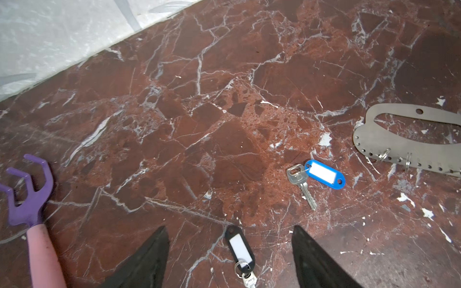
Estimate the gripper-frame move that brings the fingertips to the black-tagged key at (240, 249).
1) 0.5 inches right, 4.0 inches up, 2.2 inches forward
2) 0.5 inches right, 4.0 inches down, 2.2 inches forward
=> 2
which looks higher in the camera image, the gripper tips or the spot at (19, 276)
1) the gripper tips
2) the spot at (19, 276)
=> 1
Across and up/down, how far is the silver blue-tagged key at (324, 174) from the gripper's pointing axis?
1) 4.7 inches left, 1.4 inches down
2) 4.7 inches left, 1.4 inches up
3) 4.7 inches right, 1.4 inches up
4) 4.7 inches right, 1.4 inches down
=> 4
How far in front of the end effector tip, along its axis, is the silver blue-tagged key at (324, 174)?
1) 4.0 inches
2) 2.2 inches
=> 1
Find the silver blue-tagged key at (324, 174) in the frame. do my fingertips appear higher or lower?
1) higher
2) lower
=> 2
